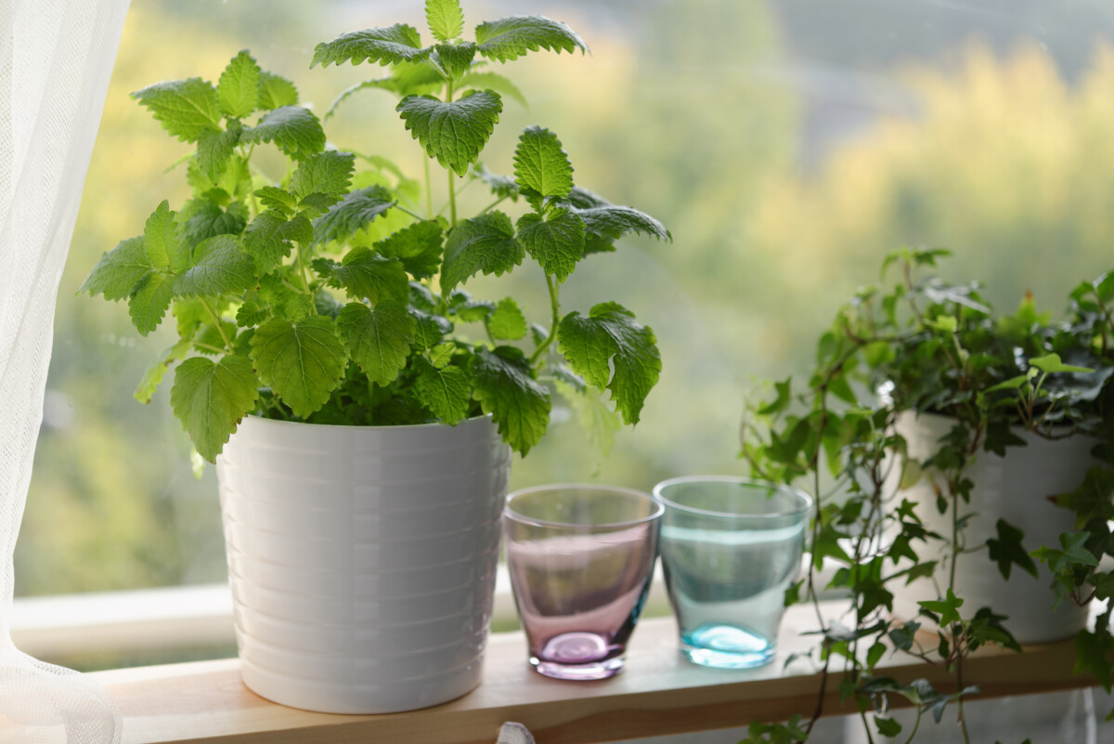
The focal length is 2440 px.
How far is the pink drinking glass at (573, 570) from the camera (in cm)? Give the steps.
Edges: (583, 484), (583, 679)
Physical size ≈ 10.4 cm
Apparent size = 679 − 484 = 195 px
Depth = focal length × physical size ÷ apparent size = 2440 × 10.4 ÷ 195 = 130.1 cm
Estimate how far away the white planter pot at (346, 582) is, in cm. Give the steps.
Edges: (363, 426), (363, 713)
Physical size ≈ 14.5 cm
Apparent size = 713 − 426 = 287 px
Depth = focal length × physical size ÷ apparent size = 2440 × 14.5 ÷ 287 = 123.3 cm
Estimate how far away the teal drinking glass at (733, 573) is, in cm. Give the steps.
Edges: (733, 476), (733, 668)
Physical size ≈ 10.5 cm
Apparent size = 668 − 476 = 192 px
Depth = focal length × physical size ÷ apparent size = 2440 × 10.5 ÷ 192 = 133.4 cm
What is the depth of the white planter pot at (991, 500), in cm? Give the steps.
Edges: (1020, 430), (1020, 643)
Physical size ≈ 11.6 cm
Apparent size = 643 − 430 = 213 px
Depth = focal length × physical size ÷ apparent size = 2440 × 11.6 ÷ 213 = 132.9 cm
